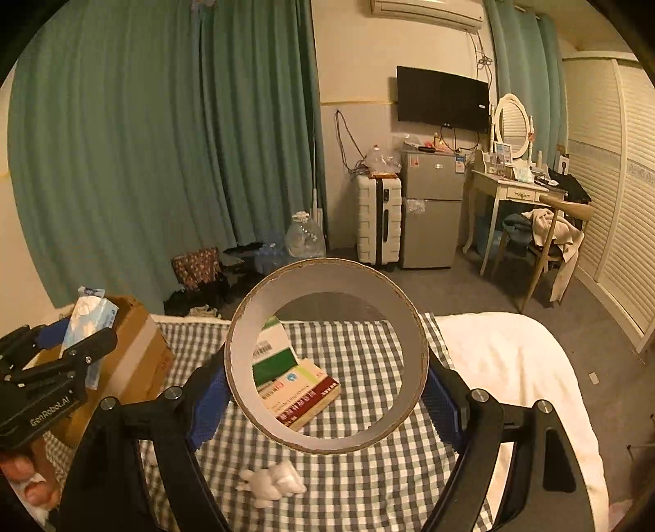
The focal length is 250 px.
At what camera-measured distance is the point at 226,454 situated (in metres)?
0.25

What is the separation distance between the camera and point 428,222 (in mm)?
1461

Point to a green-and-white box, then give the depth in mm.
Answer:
[272,352], 324 mm

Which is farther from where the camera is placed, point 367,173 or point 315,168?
point 315,168

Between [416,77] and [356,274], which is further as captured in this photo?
[416,77]

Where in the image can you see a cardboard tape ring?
(328, 440)

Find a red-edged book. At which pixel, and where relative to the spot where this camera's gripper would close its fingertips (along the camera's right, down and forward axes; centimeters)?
(303, 392), offset (-3.5, 12.2, 17.6)

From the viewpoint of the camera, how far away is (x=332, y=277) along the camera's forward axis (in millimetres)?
100

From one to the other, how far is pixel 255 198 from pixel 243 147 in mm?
432

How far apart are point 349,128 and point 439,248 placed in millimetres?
1035

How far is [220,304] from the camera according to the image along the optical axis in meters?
1.42

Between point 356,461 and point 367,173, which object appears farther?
point 367,173

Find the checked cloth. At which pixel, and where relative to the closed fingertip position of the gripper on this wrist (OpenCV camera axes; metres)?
[369,470], offset (0.047, 0.201, 0.101)

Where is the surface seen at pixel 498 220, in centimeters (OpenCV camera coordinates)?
(112.7, -34.2, 137.4)

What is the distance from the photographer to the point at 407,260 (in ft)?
5.30

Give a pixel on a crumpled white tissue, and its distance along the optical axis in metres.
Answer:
(272, 485), 0.202 metres

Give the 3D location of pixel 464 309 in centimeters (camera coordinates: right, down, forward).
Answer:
(77.9, 21.4, 129.3)

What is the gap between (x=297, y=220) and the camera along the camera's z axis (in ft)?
4.75

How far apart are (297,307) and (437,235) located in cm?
98.2

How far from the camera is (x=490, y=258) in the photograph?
5.022 ft

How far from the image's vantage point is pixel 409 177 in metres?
1.34

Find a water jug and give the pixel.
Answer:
(304, 239)

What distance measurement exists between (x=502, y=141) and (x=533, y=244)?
2.938 ft
